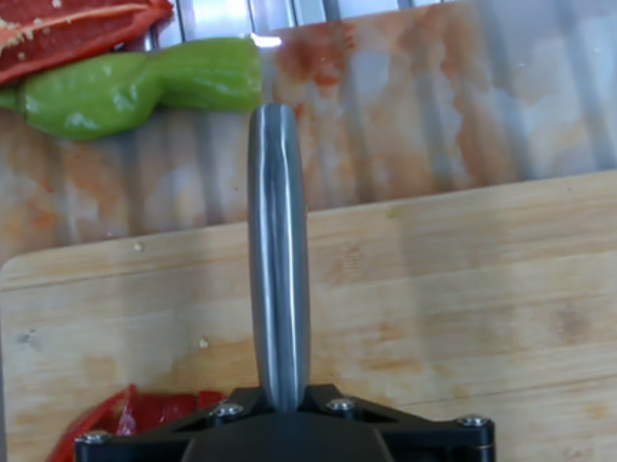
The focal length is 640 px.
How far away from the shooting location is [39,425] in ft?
0.99

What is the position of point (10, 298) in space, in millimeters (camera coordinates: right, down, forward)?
(-146, 33, 313)

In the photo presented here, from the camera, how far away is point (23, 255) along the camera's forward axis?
0.32m

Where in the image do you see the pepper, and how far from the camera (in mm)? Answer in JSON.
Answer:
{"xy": [122, 421], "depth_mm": 290}

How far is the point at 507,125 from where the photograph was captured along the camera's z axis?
33.7 centimetres

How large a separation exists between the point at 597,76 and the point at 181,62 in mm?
214

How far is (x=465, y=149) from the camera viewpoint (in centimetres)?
33.6

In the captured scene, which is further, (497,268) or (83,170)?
(83,170)

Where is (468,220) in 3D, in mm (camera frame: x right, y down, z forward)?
(77, -5, 312)

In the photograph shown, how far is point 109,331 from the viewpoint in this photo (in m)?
0.31

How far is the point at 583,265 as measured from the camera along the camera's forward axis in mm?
305

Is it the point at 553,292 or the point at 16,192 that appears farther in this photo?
the point at 16,192

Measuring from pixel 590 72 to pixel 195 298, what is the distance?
0.23 meters

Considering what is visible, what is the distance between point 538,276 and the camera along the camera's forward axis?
0.30 m

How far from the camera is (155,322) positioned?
0.31 meters

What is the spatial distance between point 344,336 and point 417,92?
135 mm

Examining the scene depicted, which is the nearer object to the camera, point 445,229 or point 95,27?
point 445,229

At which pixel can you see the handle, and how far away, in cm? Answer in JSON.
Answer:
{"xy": [278, 251], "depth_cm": 16.1}

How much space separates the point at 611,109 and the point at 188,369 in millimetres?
249
